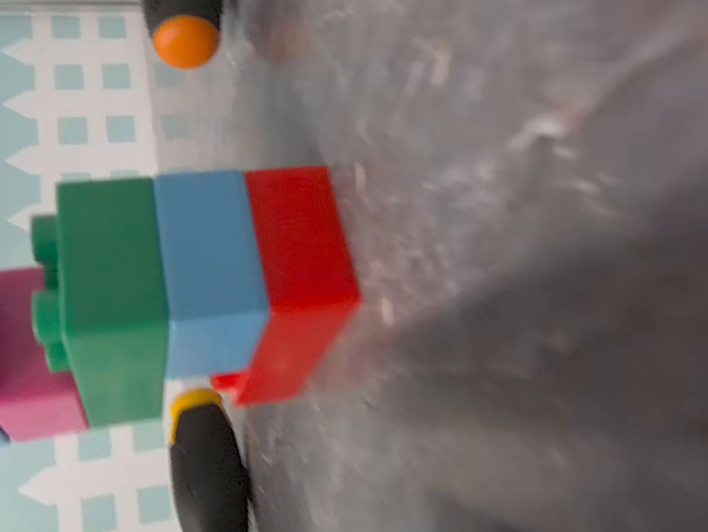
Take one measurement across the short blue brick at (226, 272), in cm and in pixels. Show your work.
Actual span ≈ 1.9 cm
Edges: (165, 276), (262, 270)
Span in the image = √((262 - 165)² + (276 - 270)²) = 97 px
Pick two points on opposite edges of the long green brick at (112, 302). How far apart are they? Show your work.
Actual span ≈ 2.6 cm
Edges: (33, 308), (166, 299)
Span in the image = √((166 - 33)² + (308 - 299)²) = 133 px
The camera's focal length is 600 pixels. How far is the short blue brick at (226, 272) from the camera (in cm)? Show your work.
Distance = focal length · actual span / span in the image = 600 · 1.9 / 97 = 11.8 cm
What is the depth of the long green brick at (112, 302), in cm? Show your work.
Distance = focal length · actual span / span in the image = 600 · 2.6 / 133 = 11.7 cm
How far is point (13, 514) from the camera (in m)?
0.540
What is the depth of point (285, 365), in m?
0.145
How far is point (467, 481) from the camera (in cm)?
8.8
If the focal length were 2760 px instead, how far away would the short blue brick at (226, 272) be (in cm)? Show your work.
Distance = focal length · actual span / span in the image = 2760 · 1.9 / 97 = 54.1 cm
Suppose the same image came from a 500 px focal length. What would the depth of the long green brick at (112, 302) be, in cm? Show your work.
Distance = focal length · actual span / span in the image = 500 · 2.6 / 133 = 9.8 cm
